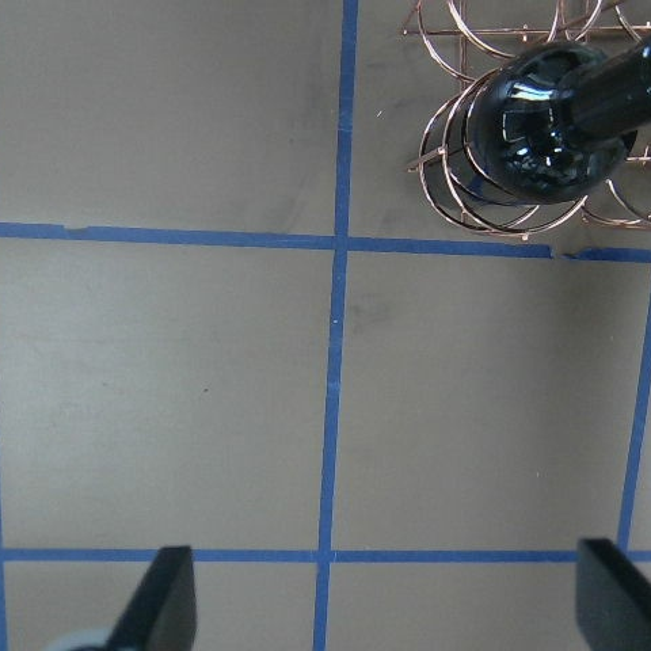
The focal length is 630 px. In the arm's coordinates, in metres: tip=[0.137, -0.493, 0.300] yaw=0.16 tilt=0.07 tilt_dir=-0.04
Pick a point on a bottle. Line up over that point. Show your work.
Bottle: pixel (549, 125)
Where the gripper would land: (325, 362)
Offset right in the image ≈ 0.088 m
Offset up in the image ≈ 0.130 m
Image right, in the arm's axes = (cos(yaw), sin(yaw)) = (cos(0.16), sin(0.16)) = (0.987, 0.159)
Image up, in the arm's axes = (-sin(yaw), cos(yaw)) = (-0.159, 0.987)
Move = offset right * image right + offset up * image up = 0.088 * (0.987, 0.159) + 0.130 * (-0.159, 0.987) = (0.066, 0.142) m
Goal = tip + move = (0.137, -0.493) + (0.066, 0.142) = (0.203, -0.351) m
Distance to move = sqrt(0.066^2 + 0.142^2) = 0.157 m
Lined up before the move (within 0.02 m)? 0.157 >= 0.02, so no
